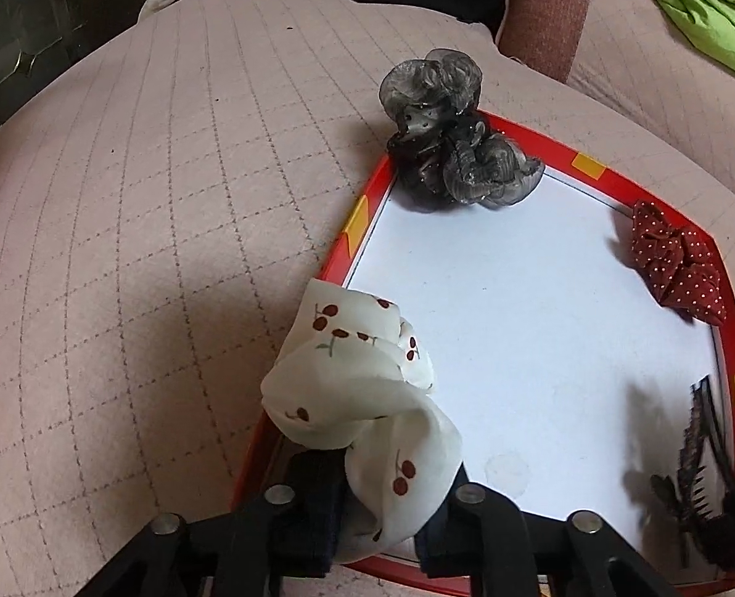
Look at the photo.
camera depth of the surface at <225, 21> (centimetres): 36.0
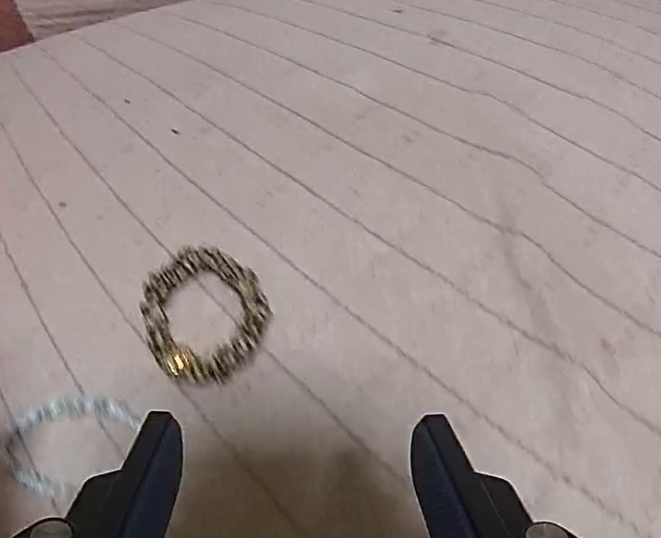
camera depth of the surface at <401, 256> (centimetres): 22.8
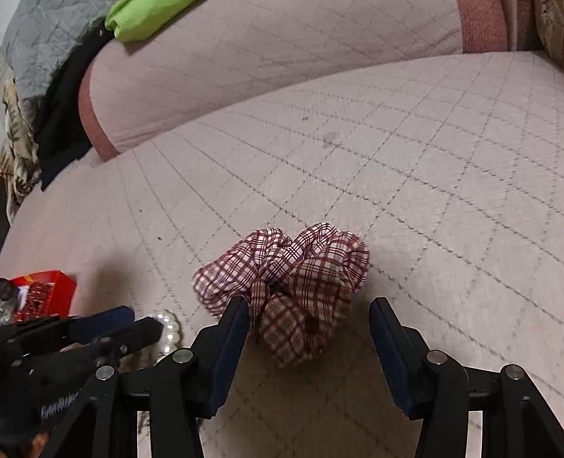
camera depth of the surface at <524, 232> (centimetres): 11.6
